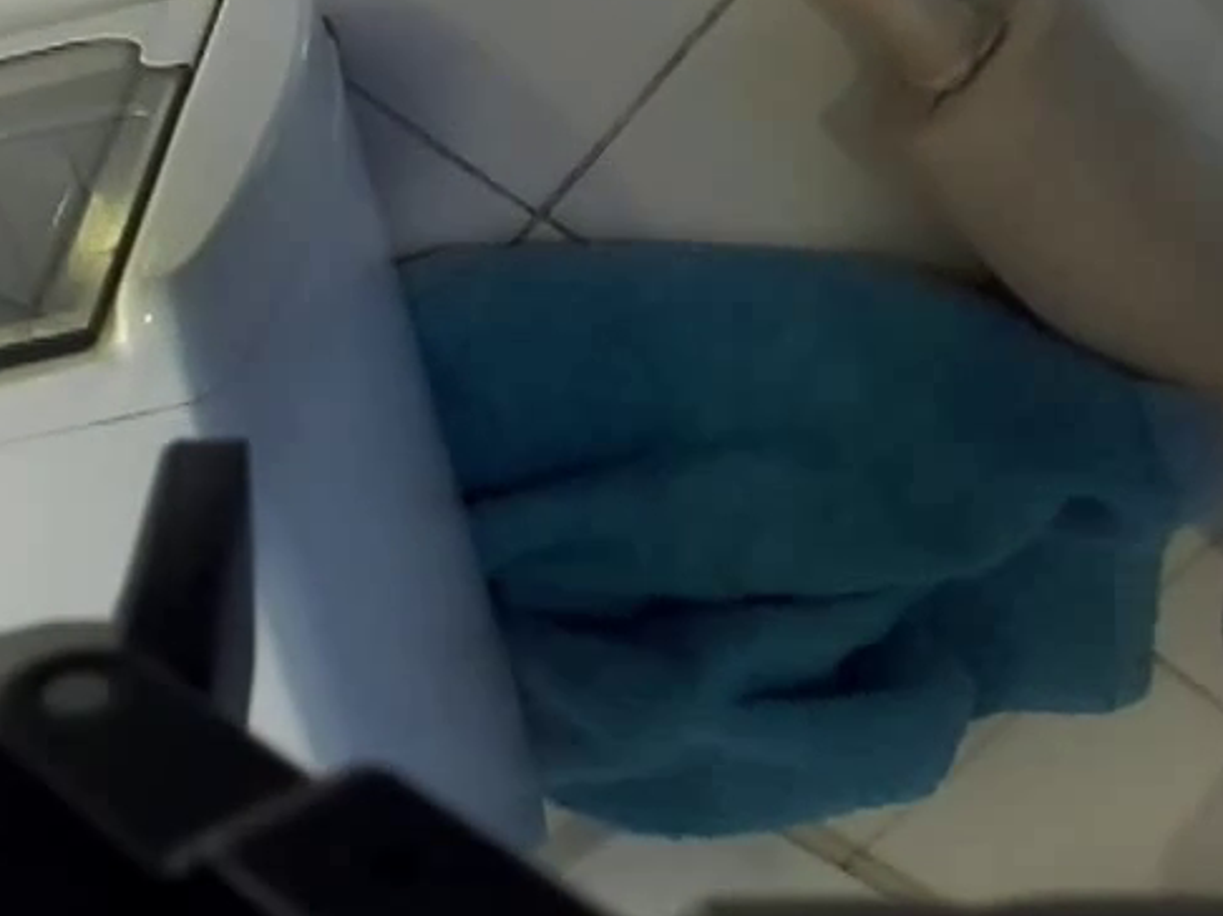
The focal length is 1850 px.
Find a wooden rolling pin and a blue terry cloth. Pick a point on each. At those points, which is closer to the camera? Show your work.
Wooden rolling pin: at (1100, 215), depth ≈ 43.7 cm
Blue terry cloth: at (831, 497), depth ≈ 50.1 cm
Depths: 43.7 < 50.1
Closer to the camera: wooden rolling pin
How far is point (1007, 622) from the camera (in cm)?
52.8
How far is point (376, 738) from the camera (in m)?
0.367
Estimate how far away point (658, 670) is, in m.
0.505
